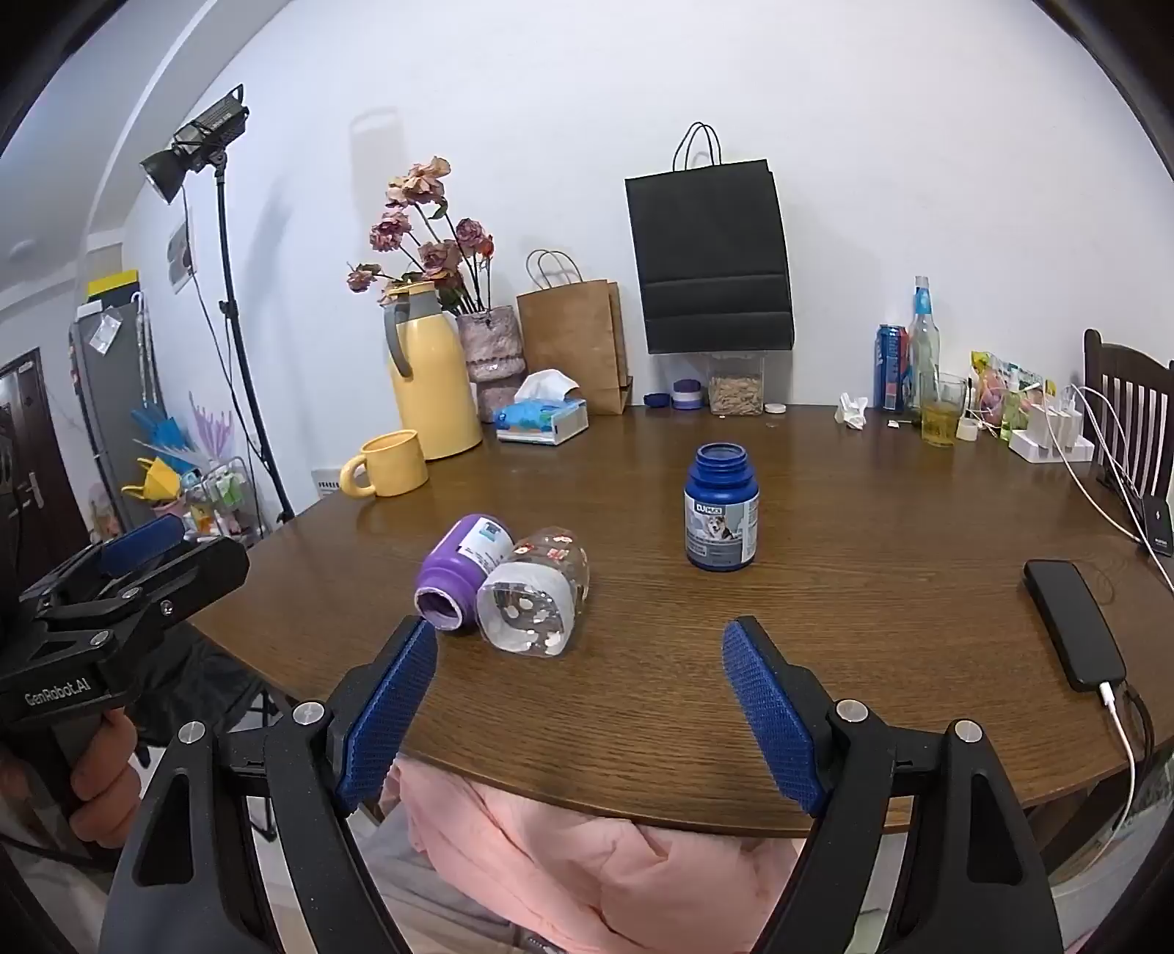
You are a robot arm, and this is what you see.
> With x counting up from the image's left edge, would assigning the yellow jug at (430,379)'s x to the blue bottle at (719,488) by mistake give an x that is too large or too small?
too small
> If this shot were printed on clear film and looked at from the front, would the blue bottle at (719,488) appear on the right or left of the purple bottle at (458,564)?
right
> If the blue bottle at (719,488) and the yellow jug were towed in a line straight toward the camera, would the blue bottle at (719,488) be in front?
yes
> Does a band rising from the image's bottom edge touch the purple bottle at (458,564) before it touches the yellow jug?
yes
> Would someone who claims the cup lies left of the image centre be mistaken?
no
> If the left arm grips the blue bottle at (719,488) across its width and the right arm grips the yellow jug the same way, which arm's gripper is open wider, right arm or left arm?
right arm
